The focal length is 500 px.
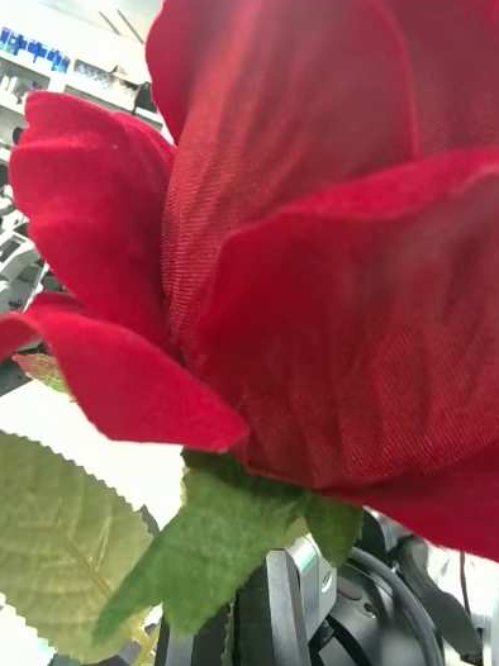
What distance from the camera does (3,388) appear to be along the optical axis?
205.7 cm

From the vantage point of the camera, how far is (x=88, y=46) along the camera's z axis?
5.615 meters

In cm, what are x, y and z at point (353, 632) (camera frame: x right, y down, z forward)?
(4.2, 12.0, 20.2)

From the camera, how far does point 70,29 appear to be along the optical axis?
5.580m

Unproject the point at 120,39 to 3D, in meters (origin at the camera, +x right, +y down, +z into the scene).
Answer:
(-1.504, -3.440, 5.612)

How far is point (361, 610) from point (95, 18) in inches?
258.84

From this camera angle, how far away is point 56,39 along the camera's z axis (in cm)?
559.0

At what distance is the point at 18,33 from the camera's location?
5.545m

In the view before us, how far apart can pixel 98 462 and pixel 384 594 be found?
65.7cm

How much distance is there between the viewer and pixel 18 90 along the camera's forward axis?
568.4cm

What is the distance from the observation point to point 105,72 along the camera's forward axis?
18.628ft

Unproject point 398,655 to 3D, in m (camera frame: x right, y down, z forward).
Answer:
(0.061, 0.132, 0.207)

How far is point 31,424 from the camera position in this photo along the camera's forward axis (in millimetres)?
828

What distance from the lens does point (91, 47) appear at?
5.617 metres
